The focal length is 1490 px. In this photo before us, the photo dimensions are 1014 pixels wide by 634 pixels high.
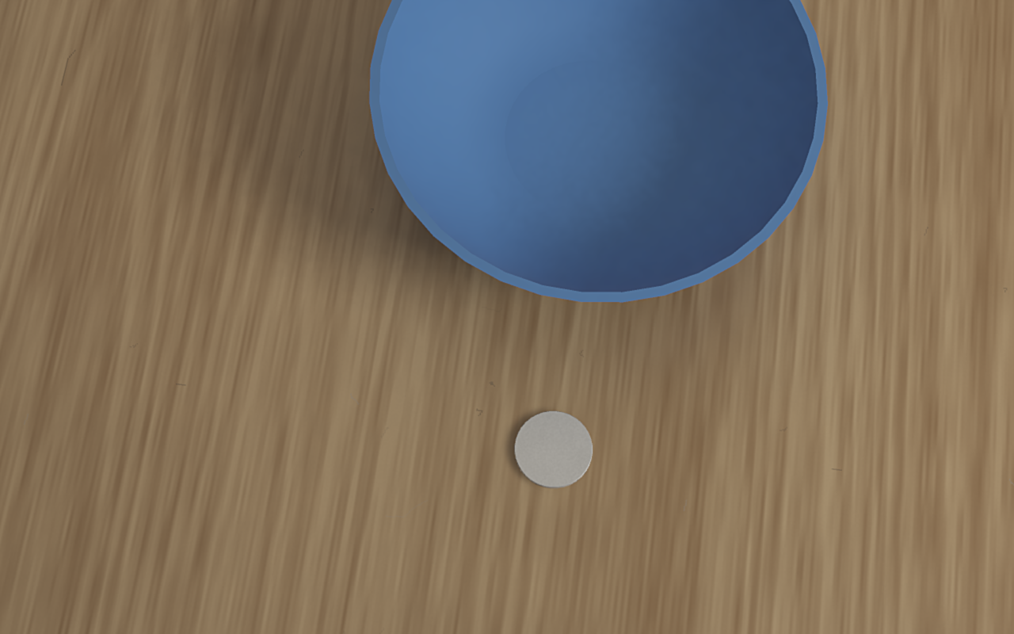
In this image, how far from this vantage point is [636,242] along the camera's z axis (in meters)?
0.469

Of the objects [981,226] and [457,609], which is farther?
[981,226]

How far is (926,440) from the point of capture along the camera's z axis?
0.457 meters

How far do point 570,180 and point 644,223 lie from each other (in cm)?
2.8

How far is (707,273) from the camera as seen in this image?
1.406ft

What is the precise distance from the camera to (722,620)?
0.440 metres

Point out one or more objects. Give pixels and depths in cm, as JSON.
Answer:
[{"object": "coin", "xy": [553, 449], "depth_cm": 45.3}]

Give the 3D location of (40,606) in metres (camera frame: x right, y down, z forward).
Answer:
(-0.138, 0.086, 0.440)

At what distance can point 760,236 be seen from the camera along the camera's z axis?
432mm

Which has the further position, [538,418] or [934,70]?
[934,70]

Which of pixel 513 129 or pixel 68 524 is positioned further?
pixel 513 129

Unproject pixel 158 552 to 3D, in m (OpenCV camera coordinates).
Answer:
(-0.104, 0.070, 0.445)

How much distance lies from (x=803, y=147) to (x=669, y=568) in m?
0.132

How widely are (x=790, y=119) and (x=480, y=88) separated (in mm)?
101

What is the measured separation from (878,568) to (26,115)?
1.005ft

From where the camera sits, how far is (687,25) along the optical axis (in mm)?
485

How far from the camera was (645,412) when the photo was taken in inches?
18.07

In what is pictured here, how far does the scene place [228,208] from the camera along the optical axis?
478 mm
